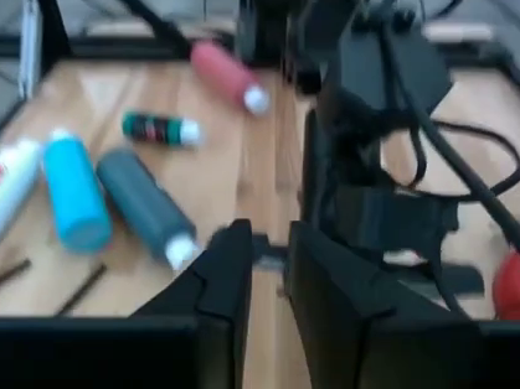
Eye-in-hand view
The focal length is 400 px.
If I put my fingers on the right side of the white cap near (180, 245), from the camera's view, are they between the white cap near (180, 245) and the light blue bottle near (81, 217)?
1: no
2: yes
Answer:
1: no
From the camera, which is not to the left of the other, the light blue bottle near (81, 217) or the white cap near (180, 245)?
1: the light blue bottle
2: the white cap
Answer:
2: the white cap
